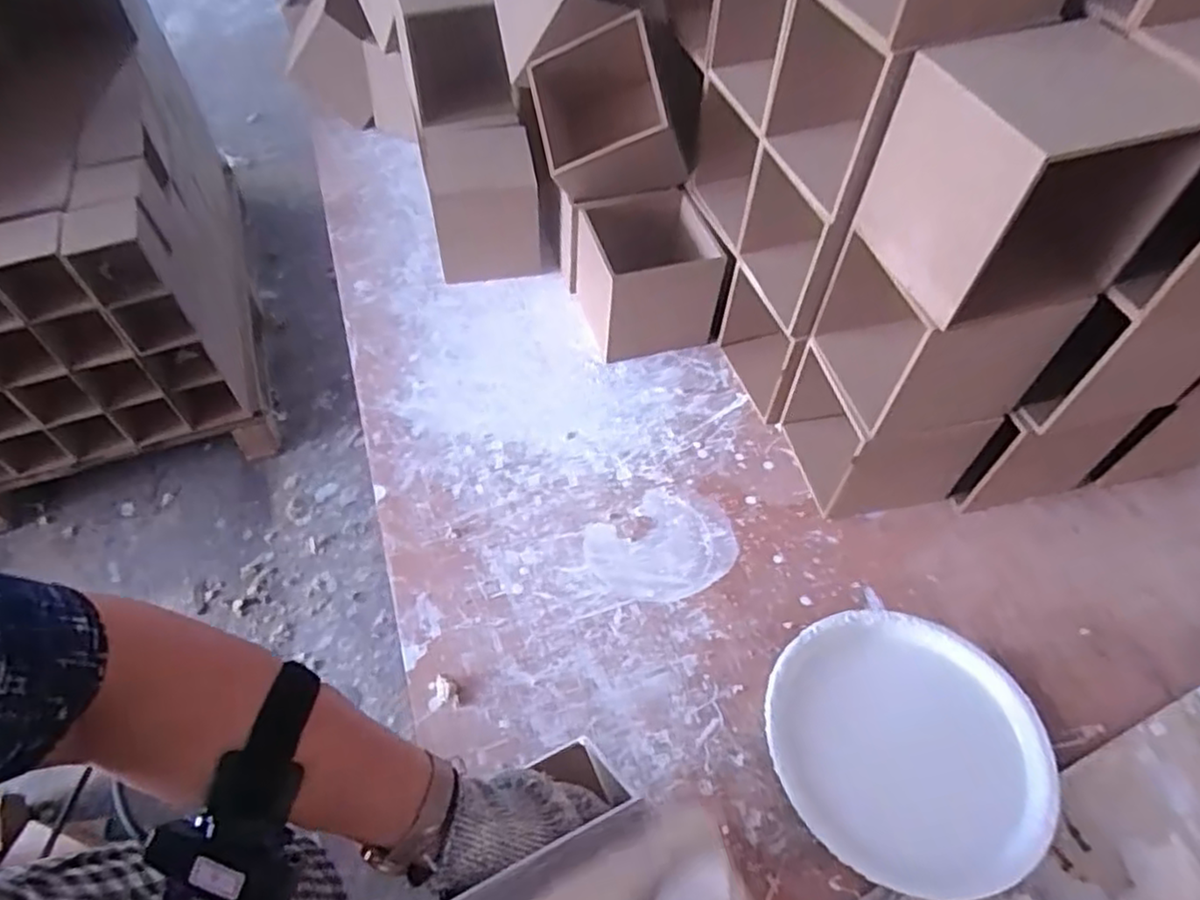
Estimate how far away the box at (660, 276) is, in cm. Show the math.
Edge pixels: (650, 192), (650, 355)
Actual size ≈ 16.4 cm
Size in pixels = 355 − 192 = 163 px
Focal length ≈ 690 px
Depth = focal length × actual size ÷ size in pixels = 690 × 16.4 ÷ 163 = 69.4 cm
